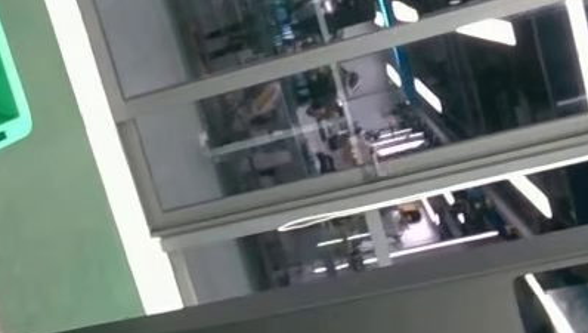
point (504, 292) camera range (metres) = 0.44
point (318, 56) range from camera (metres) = 2.63
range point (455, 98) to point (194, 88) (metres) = 1.06
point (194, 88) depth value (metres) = 2.69
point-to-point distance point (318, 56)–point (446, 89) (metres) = 0.52
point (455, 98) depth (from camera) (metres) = 2.66
